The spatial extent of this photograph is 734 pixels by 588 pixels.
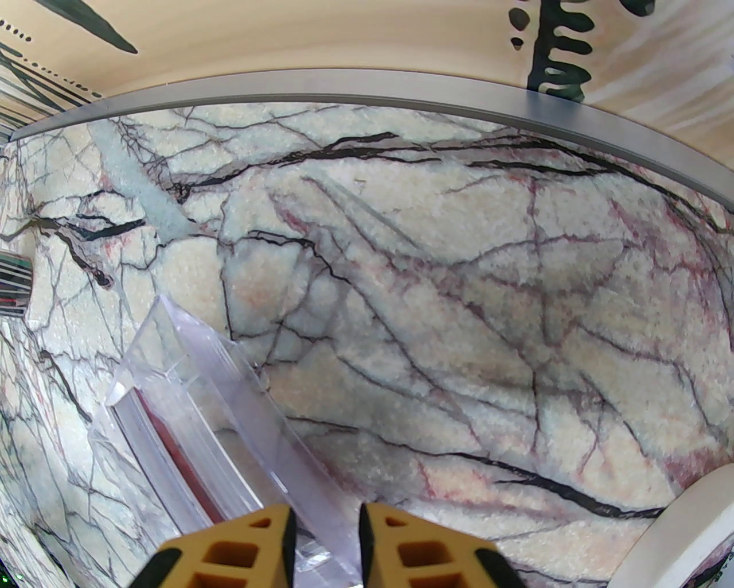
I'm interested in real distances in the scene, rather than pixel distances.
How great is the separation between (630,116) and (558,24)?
6.6 centimetres

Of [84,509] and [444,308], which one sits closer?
[444,308]

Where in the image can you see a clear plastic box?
[230, 378]

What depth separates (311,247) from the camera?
0.545 ft

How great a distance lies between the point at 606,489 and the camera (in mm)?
106

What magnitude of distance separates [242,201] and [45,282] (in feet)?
0.702

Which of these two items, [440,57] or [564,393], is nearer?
[564,393]

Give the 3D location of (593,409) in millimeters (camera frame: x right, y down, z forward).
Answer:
(100, 43, 115)

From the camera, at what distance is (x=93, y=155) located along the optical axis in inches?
9.96

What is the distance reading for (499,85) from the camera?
0.154 m

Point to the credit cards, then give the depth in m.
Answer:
(156, 441), 0.105 m

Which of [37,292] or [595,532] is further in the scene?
[37,292]

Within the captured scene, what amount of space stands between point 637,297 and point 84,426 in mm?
323

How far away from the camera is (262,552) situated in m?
0.061

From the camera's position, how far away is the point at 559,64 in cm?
12.3

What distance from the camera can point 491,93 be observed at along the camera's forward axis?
0.508 ft

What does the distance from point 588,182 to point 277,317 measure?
0.483 ft

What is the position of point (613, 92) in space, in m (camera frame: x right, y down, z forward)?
(0.133, -0.096, 0.119)

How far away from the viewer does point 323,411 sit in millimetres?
154
